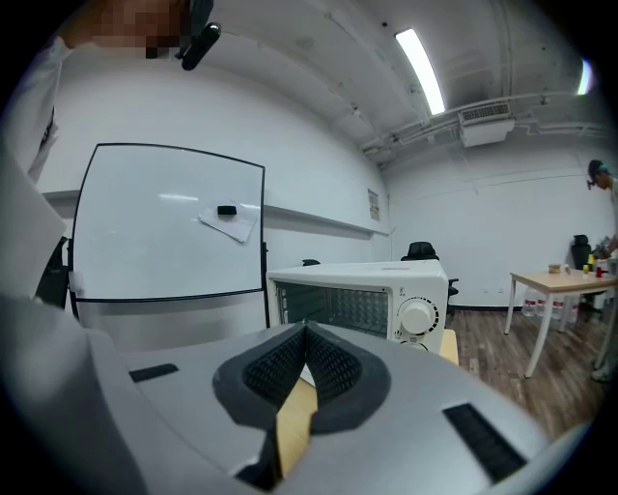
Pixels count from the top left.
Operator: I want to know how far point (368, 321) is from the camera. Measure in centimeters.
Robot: approximately 43.5 centimeters
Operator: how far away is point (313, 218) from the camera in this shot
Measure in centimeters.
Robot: approximately 153.8 centimeters
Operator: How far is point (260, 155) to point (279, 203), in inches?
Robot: approximately 18.3 inches
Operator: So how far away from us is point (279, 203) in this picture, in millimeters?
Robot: approximately 1196 millimeters
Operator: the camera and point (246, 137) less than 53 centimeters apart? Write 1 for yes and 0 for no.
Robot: 0
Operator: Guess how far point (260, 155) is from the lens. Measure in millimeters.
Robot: approximately 1096 millimeters
